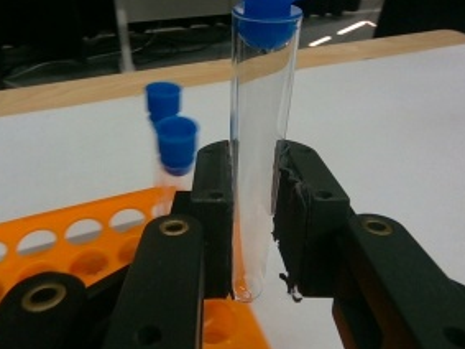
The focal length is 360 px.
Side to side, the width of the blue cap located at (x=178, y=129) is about 13 mm.
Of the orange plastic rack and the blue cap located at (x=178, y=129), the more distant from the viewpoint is the orange plastic rack.
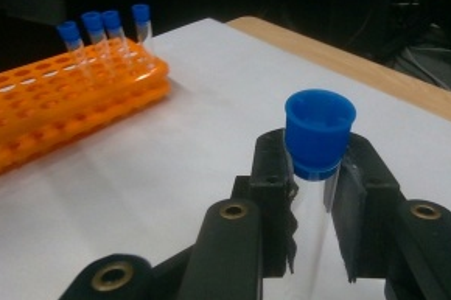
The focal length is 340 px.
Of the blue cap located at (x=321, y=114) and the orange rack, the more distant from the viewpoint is the orange rack.
